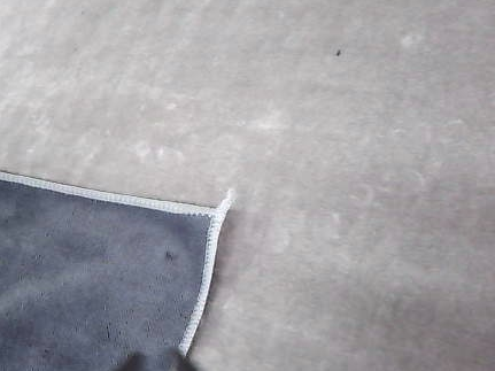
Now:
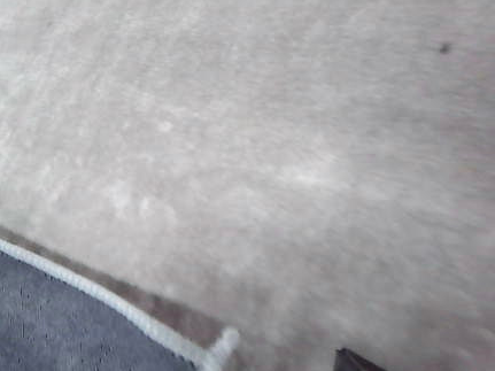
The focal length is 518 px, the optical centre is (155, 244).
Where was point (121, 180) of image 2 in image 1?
[142, 140]
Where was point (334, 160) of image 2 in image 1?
[280, 114]
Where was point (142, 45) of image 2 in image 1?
[151, 59]
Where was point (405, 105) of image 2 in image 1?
[317, 83]
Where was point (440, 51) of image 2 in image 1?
[335, 54]
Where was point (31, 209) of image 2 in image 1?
[72, 166]
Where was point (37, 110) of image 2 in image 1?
[71, 104]
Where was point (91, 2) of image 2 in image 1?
[108, 35]
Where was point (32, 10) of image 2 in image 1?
[59, 41]
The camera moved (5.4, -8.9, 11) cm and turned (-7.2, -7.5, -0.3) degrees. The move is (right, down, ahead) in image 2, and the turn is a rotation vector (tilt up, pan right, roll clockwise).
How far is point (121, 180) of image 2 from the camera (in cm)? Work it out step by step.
Same point in image 1: (142, 140)
Lens distortion: small
Corrected for the turn = (142, 140) rotated by (7.2, 7.5, 0.3) degrees = (212, 69)
Shift in y = 69 - 180 = -111 px
Pixels from centre = 69 - 244 = -175 px
Depth = (focal length * move down - pixels from centre * move ahead) / shift = (518 * (-8.9) - (-175) * 11) / (-111) = (-4610.2 - (-1925)) / (-111) = -2685.2 / (-111) = 24.2 cm
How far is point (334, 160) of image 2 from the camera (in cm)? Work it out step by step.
Same point in image 1: (280, 114)
Lens distortion: small
Corrected for the turn = (280, 114) rotated by (7.2, 7.5, 0.3) degrees = (363, 36)
Shift in y = 36 - 160 = -124 px
Pixels from centre = 36 - 244 = -208 px
Depth = (focal length * move down - pixels from centre * move ahead) / shift = (518 * (-8.9) - (-208) * 11) / (-124) = (-4610.2 - (-2288)) / (-124) = -2322.2 / (-124) = 18.7 cm
